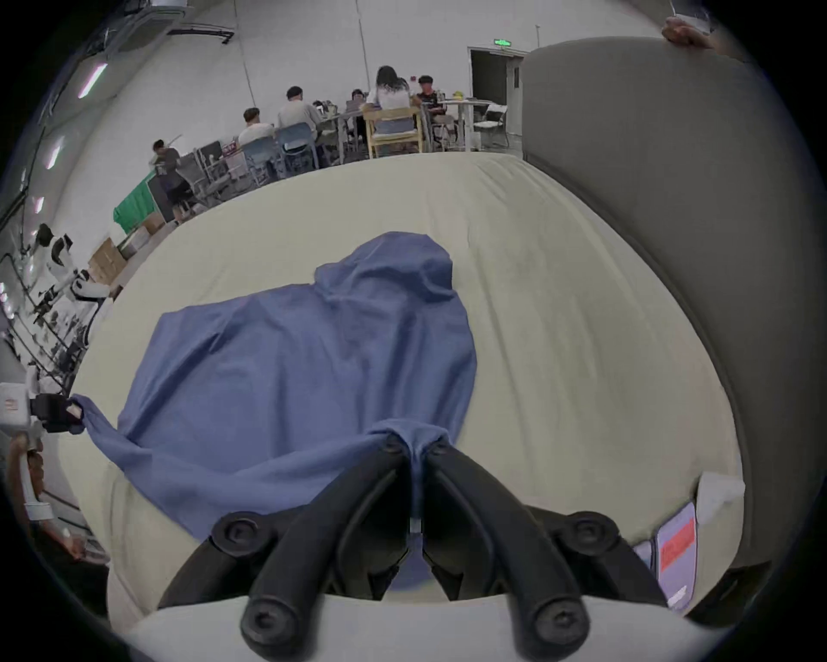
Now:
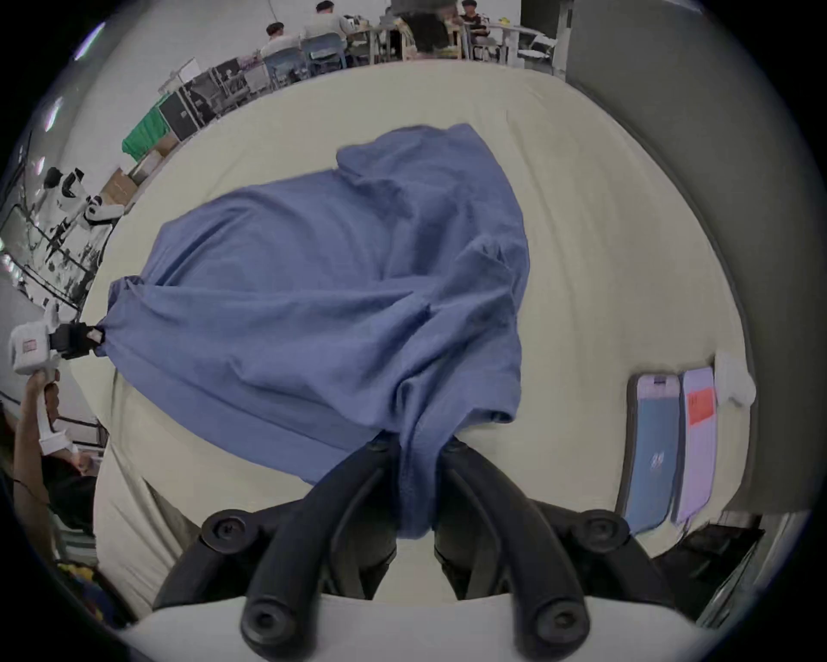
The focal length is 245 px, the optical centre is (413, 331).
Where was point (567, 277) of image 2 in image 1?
[534, 492]
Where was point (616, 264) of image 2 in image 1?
[591, 449]
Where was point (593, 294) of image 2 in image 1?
[561, 500]
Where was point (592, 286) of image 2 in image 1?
[560, 492]
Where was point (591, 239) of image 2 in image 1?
[565, 428]
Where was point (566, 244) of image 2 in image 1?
[535, 449]
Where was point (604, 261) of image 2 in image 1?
[578, 452]
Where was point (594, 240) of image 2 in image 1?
[568, 427]
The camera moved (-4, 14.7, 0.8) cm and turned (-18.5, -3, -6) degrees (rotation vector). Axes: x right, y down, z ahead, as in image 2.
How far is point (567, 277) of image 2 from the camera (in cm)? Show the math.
Match in image 1: (534, 492)
Lens distortion: too large to triangulate
Depth by eye ≈ 20.0 cm
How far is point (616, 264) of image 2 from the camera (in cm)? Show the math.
Match in image 1: (591, 449)
Lens distortion: too large to triangulate
Depth by eye ≈ 20.1 cm
